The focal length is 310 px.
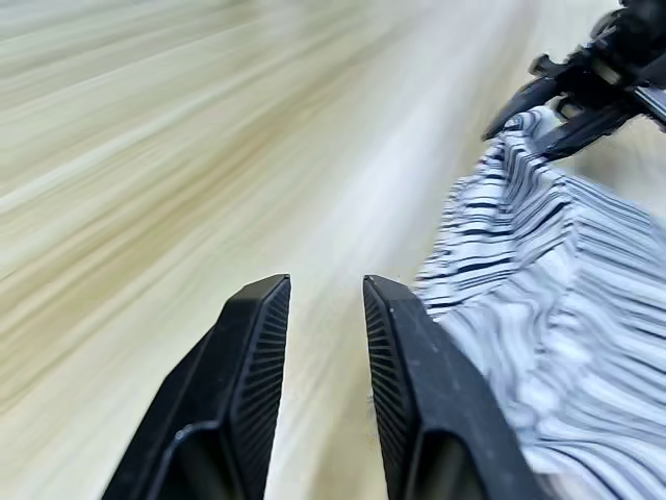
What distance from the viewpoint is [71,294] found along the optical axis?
180 mm

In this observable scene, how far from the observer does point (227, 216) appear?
0.230 m

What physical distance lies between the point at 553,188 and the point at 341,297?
170mm

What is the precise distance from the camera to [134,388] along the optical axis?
0.151m

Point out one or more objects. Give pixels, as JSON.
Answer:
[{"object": "T-shirt", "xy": [541, 292]}]

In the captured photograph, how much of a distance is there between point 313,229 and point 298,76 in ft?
0.883

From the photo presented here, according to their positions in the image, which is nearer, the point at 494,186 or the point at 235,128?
the point at 494,186

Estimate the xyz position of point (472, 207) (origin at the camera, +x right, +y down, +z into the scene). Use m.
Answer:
(0.103, -0.045, 0.236)

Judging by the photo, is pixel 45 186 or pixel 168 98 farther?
pixel 168 98

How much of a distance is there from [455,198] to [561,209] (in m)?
0.071

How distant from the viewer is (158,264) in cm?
19.8

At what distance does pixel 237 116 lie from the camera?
0.321 meters

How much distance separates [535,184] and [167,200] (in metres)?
0.270

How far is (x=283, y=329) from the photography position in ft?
0.282

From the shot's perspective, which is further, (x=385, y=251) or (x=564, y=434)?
(x=385, y=251)

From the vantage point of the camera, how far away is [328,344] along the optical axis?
0.172m

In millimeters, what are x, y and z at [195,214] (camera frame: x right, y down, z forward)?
(-102, -39, 228)

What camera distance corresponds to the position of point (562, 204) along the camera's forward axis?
21.7cm
